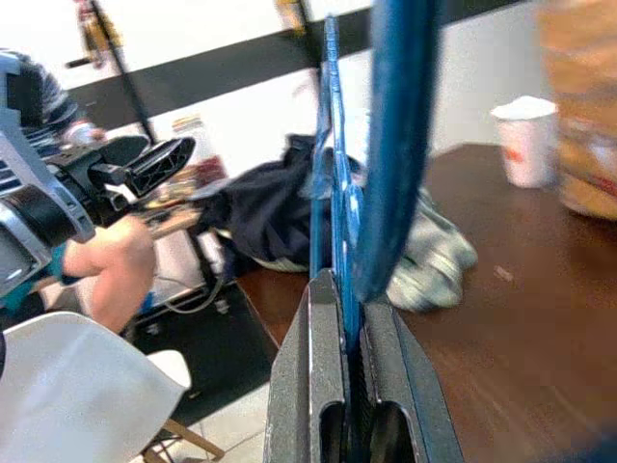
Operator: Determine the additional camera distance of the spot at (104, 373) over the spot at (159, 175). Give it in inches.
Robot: 13.2 in
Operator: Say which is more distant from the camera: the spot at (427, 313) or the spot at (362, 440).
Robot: the spot at (427, 313)
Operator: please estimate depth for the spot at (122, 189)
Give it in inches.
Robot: 12.4 in
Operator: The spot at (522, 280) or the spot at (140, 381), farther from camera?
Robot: the spot at (140, 381)
